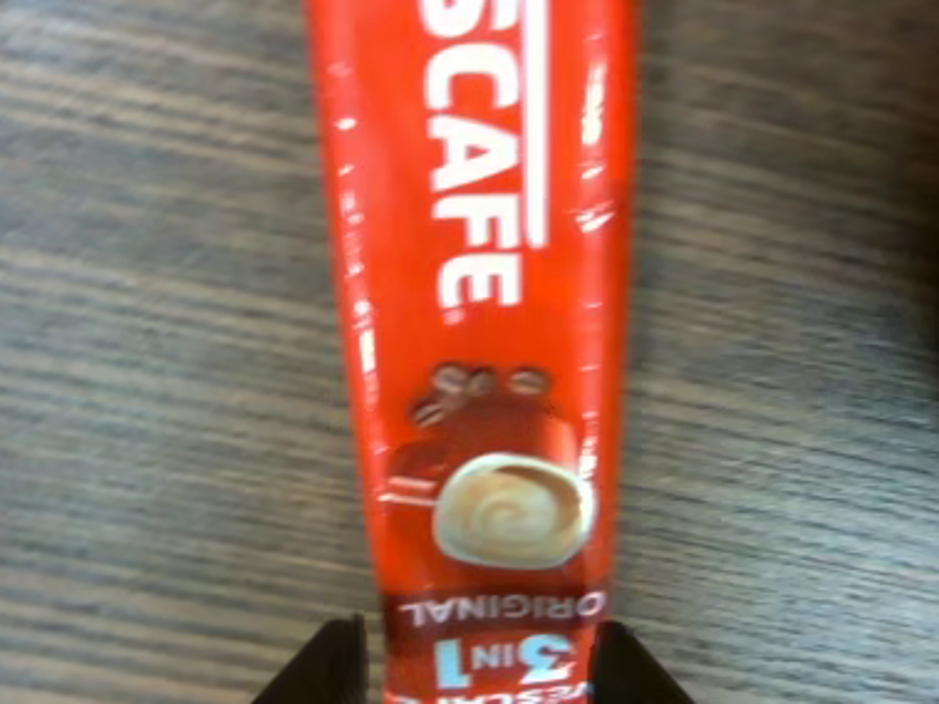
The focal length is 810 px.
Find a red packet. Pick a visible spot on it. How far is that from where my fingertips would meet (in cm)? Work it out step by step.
Where the fingertips would meet: pixel (473, 660), depth ≈ 9.5 cm
Red packet: pixel (469, 11), depth ≈ 6.7 cm
Ahead = object depth - fingertip depth = 6.7 - 9.5 = -2.8 cm
Right of the fingertips ≈ 0.0 cm
Down from the fingertips ≈ -6.4 cm
Total distance = √(ahead² + right² + down²) = √((-2.8)² + 0.0² + (-6.4)²) = 7.0 cm
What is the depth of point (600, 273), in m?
0.078
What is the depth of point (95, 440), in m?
0.100
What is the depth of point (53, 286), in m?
0.091
